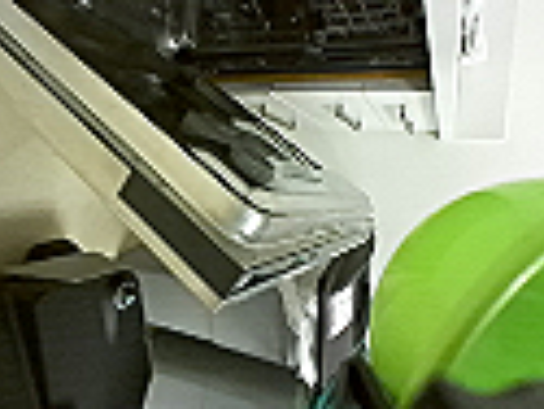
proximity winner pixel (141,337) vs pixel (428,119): pixel (141,337)
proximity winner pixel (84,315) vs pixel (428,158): pixel (84,315)
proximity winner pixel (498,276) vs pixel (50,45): pixel (498,276)
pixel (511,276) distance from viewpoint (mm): 90
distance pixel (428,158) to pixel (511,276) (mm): 1370
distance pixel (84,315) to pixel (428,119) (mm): 1010
